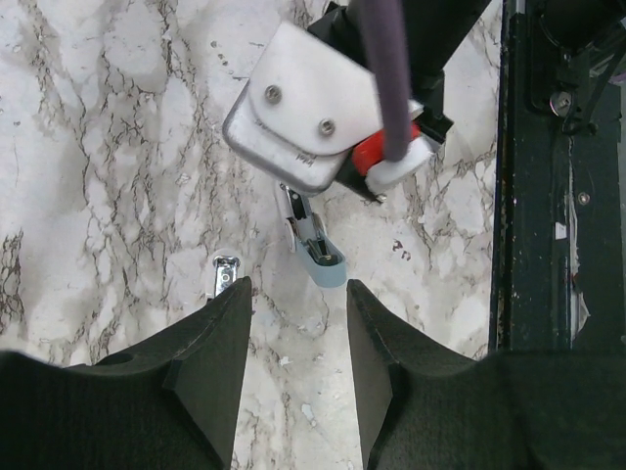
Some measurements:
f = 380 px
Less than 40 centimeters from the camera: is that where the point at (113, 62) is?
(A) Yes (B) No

A

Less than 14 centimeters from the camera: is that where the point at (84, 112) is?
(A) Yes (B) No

B

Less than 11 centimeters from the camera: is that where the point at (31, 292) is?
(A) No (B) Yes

A

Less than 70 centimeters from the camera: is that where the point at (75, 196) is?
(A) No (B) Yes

B

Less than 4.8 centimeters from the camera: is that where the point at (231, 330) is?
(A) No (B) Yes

A

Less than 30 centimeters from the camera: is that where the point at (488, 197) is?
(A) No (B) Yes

A

